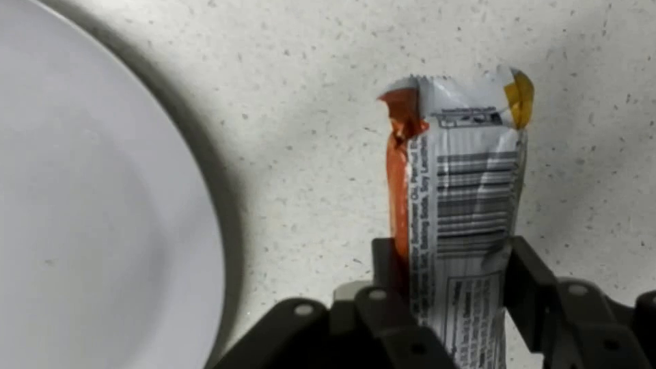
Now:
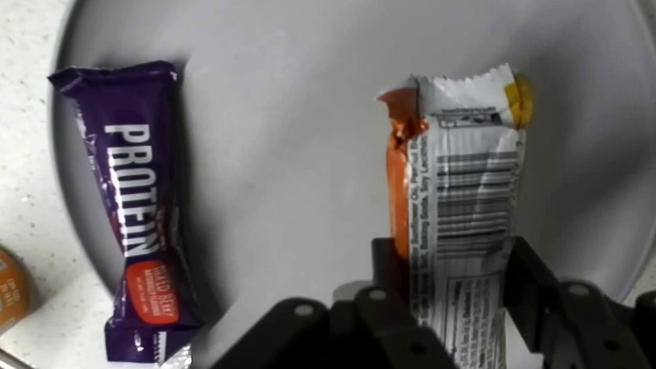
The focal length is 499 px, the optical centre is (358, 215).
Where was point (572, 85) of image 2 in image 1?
[152, 187]
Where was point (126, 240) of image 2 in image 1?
out of view
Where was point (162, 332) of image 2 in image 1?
out of view
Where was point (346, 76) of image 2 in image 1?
out of view
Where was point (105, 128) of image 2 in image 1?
out of view
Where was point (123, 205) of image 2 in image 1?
out of view
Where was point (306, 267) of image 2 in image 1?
out of view
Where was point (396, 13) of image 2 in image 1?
out of view
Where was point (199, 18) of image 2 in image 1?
out of view
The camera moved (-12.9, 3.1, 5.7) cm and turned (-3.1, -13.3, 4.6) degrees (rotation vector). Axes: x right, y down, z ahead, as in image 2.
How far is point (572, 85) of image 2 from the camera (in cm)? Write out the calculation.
In image 1: (152, 187)
Lens distortion: small
Without the rotation = (152, 187) rotated by (3.1, 13.3, -4.6) degrees = (275, 174)
Shift in x = 275 - 572 = -297 px
Pixels from centre = 275 - 358 = -83 px
Depth = (focal length * move right - pixels from centre * move ahead) / shift = (499 * (-12.9) - (-83) * 5.7) / (-297) = (-6437.1 - (-473.1)) / (-297) = -5964 / (-297) = 20.1 cm
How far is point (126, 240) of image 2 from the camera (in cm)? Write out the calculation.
In image 1: out of view, so can't triangulate
Depth by eye: about 21.5 cm
